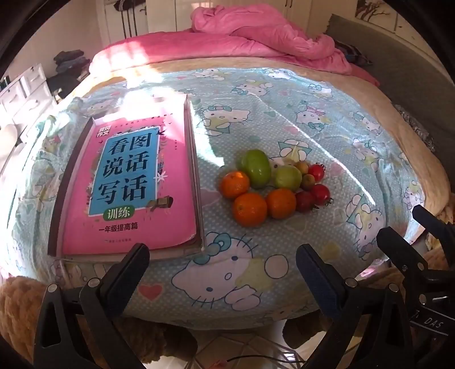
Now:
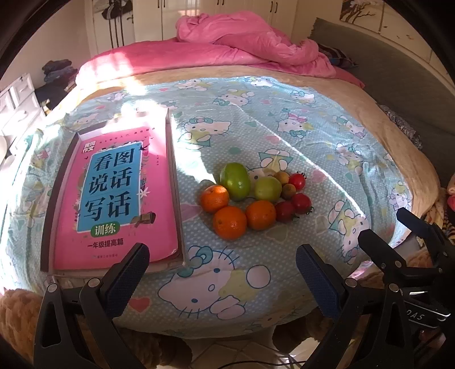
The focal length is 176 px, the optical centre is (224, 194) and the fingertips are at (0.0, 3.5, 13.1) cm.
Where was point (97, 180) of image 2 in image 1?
[112, 163]
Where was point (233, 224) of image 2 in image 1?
[254, 211]
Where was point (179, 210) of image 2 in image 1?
[199, 194]
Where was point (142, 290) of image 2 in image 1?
[155, 277]
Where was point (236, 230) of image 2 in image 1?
[257, 217]
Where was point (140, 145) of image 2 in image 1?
[157, 129]
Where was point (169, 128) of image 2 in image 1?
[187, 114]
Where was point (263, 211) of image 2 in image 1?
[284, 199]
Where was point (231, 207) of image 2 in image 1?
[251, 193]
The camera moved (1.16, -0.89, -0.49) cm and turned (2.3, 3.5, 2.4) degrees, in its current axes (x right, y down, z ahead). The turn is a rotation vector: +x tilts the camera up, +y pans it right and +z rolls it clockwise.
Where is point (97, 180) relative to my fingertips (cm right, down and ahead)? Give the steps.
Same point in image 1: (112, 163)
Lens distortion: too large to triangulate
Depth by eye ≈ 23.4 cm
Right of the camera ≈ -20.7 cm
Down from the camera ≈ -2.3 cm
Offset = (right, down, depth) - fingertips = (-20.7, -2.3, 23.4) - (0.0, 3.5, 13.1) = (-20.7, -5.8, 10.3) cm
Between the fingers? no
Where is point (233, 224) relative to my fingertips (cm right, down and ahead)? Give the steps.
Same point in image 1: (254, 211)
Lens distortion: small
Corrected for the turn = (254, 211) rotated by (-2.3, -3.5, -2.4) degrees = (244, 217)
Shift in x = 244 - 233 = 11 px
Pixels from centre = 244 - 224 = 20 px
Depth = (focal length × move right - pixels from centre × move ahead) / shift = (176 × 1.16 - 20 × (-0.49)) / 11 = (204.16 - (-9.8)) / 11 = 213.96 / 11 = 19.5 cm
Right of the camera = (x - centre x) × depth / focal length = (233 - 224) × 19.5 / 176 = 1.0 cm
Down from the camera = (y - centre y) × depth / focal length = (224 - 194) × 19.5 / 176 = 3.3 cm
Offset = (right, down, depth) - fingertips = (1.0, 3.3, 19.5) - (0.0, 3.5, 13.1) = (1.0, -0.2, 6.4) cm
Between the fingers? no
